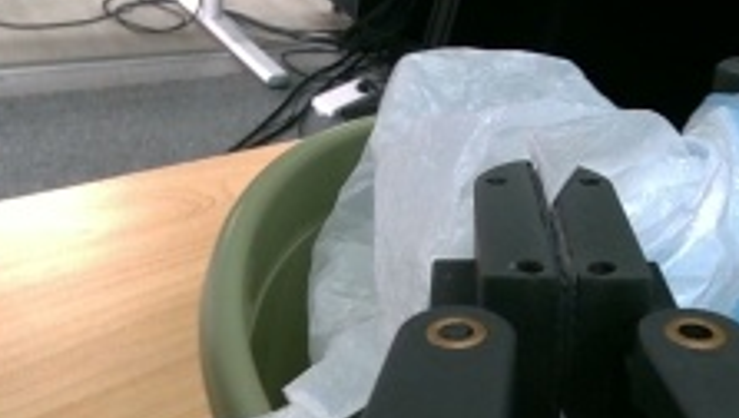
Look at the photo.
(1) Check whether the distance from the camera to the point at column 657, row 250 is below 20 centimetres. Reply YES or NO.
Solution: YES
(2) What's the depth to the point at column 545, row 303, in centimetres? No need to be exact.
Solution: 8 centimetres, roughly.
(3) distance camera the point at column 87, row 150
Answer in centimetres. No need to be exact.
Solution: That's 158 centimetres.
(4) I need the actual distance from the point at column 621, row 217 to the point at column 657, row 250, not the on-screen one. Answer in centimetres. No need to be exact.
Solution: It's about 5 centimetres.
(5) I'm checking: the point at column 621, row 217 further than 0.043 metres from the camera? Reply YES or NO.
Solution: YES
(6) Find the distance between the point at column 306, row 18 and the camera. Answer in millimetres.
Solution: It's about 2335 millimetres away.
